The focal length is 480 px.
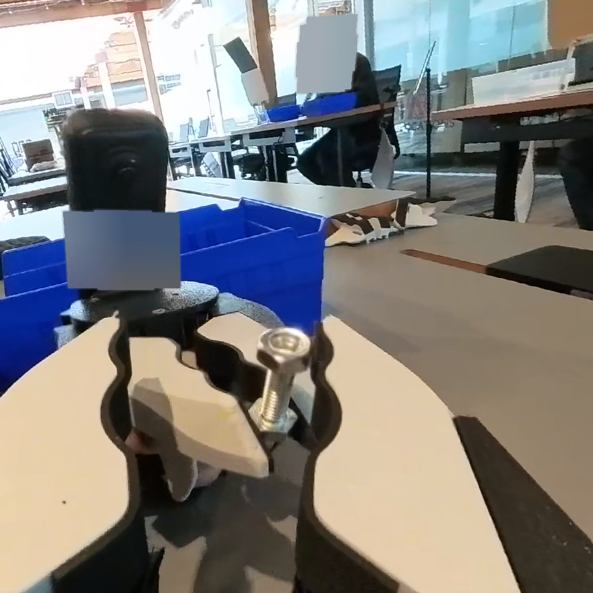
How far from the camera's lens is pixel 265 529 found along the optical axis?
22.5cm

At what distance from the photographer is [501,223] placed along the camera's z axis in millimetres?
714

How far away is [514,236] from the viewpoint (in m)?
0.652

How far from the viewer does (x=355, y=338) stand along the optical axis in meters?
0.117

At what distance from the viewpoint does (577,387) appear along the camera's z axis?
1.063ft

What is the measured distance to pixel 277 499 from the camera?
0.802 ft

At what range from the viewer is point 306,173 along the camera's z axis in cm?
396.5

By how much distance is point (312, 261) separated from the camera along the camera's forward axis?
15.94 inches
